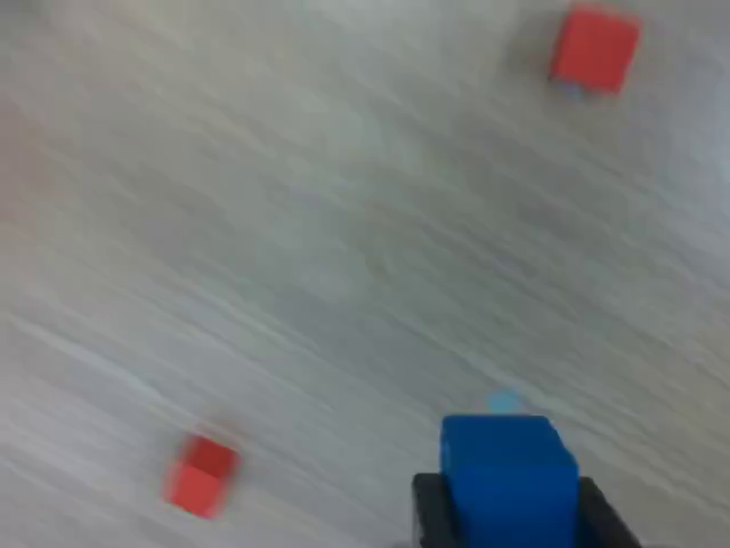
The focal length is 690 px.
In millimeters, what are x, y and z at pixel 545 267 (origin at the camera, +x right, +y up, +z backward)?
(81, 4, -311)

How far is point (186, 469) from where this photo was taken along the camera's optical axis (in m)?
0.338

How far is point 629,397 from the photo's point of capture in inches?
12.85

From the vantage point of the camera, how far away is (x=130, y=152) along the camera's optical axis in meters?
0.317

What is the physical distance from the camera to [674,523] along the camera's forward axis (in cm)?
34.4

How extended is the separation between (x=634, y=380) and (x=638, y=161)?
0.101 meters

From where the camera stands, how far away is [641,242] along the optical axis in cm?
30.3

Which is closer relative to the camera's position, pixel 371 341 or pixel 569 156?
pixel 569 156

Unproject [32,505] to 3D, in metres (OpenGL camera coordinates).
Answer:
(-0.182, -0.125, -0.386)

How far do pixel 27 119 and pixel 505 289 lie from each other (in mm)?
229

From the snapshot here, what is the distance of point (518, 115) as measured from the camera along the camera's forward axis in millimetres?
292

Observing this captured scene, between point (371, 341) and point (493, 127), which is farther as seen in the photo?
point (371, 341)

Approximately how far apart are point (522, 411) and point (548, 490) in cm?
19.9

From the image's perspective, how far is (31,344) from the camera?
1.163ft

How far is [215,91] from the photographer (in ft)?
0.996

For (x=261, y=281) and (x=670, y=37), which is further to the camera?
(x=261, y=281)

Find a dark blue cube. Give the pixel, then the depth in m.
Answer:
(509, 481), 0.141 m

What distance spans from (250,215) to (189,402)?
105mm
